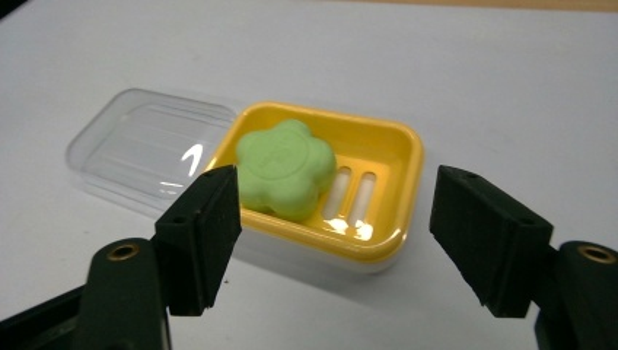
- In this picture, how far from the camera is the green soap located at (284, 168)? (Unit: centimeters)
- It's 18.4 cm away.
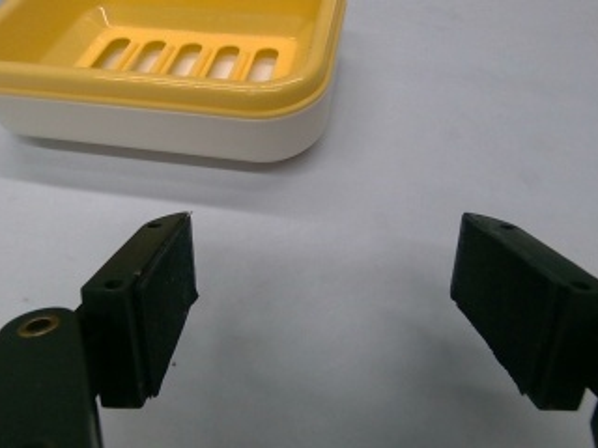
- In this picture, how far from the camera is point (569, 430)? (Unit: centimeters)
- It's 9.7 cm away.
